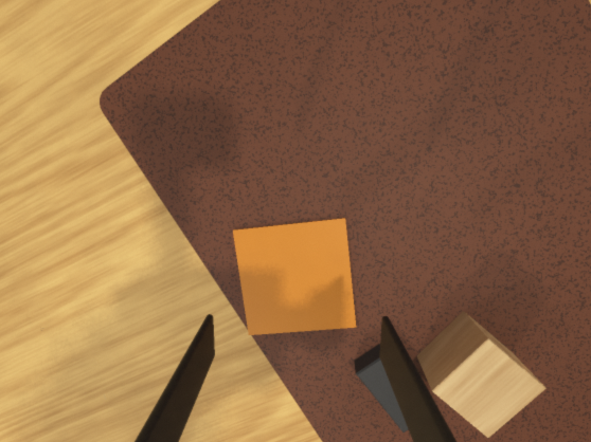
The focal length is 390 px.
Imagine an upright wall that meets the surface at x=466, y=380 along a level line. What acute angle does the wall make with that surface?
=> 90 deg
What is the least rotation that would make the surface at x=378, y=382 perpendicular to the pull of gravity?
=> 0 deg
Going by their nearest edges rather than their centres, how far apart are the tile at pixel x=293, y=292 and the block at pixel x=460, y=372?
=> 46 mm
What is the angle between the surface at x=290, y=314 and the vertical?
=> 90 deg
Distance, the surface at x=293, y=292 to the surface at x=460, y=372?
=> 111 mm
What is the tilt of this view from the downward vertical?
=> 10 deg
